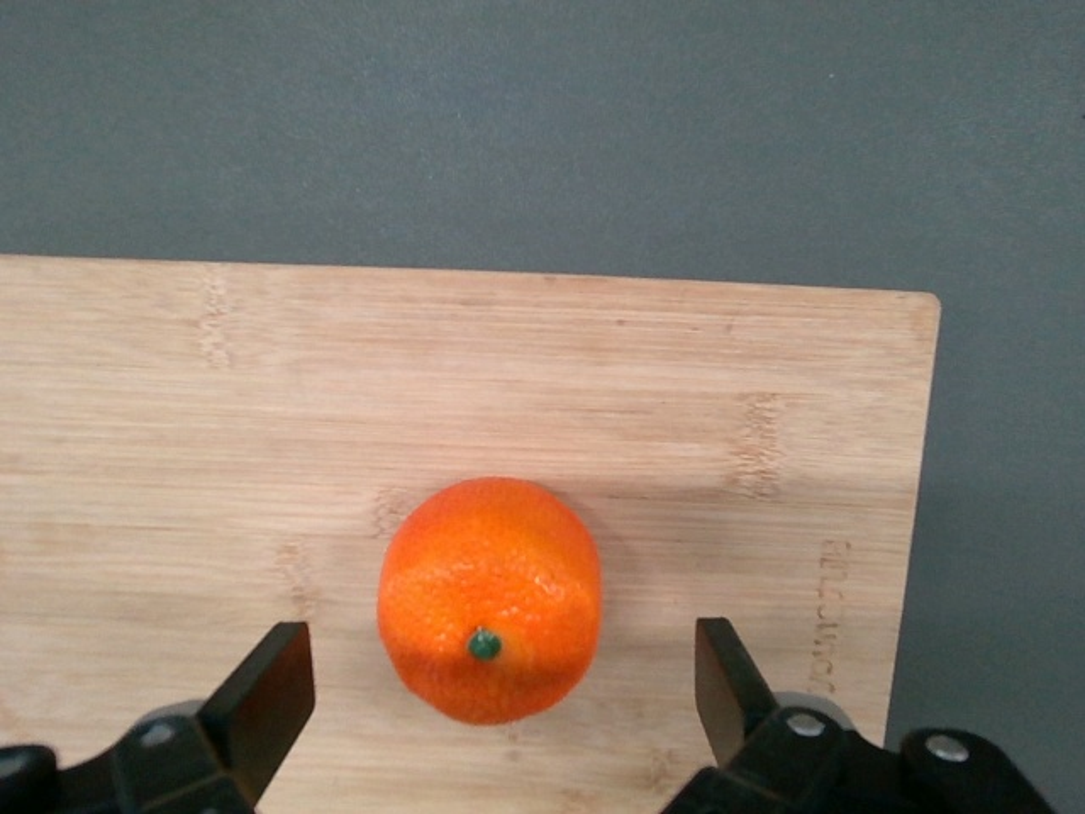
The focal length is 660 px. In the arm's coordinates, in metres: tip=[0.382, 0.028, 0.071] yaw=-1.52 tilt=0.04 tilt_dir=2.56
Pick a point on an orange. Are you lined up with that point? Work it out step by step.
Orange: pixel (492, 584)
Where the gripper would land: (509, 645)
Error right in the picture ≈ -0.004 m
Error up in the picture ≈ 0.016 m
Picture right, in the arm's axes = (cos(yaw), sin(yaw)) = (cos(-1.52), sin(-1.52)) = (0.051, -0.999)
Picture up, in the arm's axes = (-sin(yaw), cos(yaw)) = (0.999, 0.051)
Move = error right × picture right + error up × picture up = -0.004 × (0.051, -0.999) + 0.016 × (0.999, 0.051) = (0.016, 0.005) m
Goal = tip + move = (0.382, 0.028) + (0.016, 0.005) = (0.398, 0.033) m
Length of the move = √(0.016² + 0.005²) = 0.017 m
Lined up (within 0.02 m)? 0.017 < 0.02, so yes
